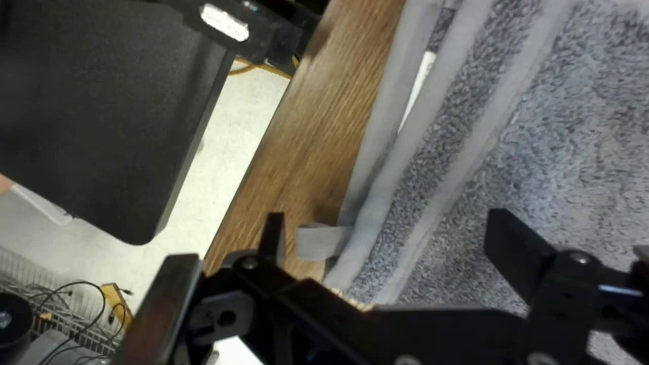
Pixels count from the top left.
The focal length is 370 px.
1. Give me the depth of pixel (148,74). Give it in millimeters.
202 millimetres.
2. How much distance separates the camera from the towel at pixel (573,137)? Give it in millimeters.
149 millimetres.
3. For this image, determine the depth of pixel (480,109). Give it in millimeters.
154 millimetres.
4. I'd like the distance from the camera to pixel (621,178). Give it in millimeters.
149 millimetres.
5. Estimate how far from the lens pixel (118,108) is. Give it in millimeters.
213 millimetres.
6. distance camera pixel (28,340)
Give it in millimeters.
240 millimetres.
